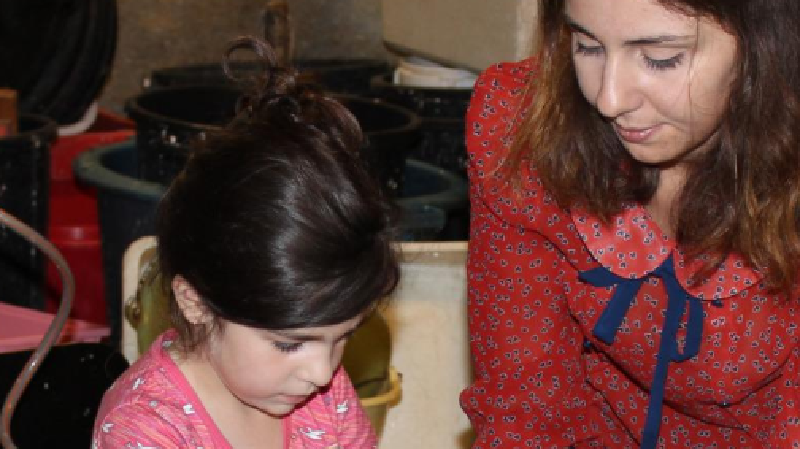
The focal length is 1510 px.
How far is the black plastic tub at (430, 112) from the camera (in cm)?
318.4
